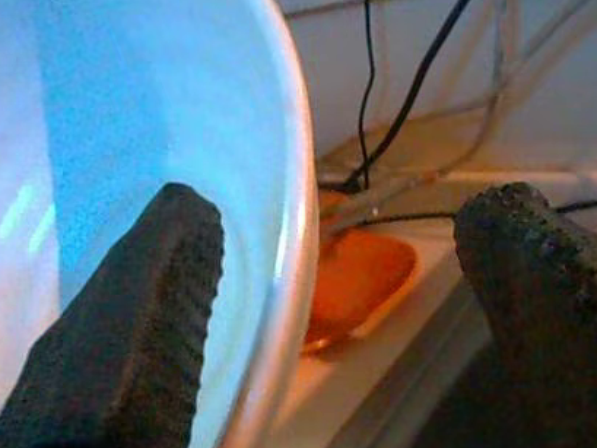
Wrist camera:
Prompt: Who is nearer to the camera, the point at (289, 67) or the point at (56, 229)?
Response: The point at (289, 67)

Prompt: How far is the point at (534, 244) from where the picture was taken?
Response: 0.082 m

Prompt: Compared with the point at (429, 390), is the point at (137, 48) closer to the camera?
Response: Yes

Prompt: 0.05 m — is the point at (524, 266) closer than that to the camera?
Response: No

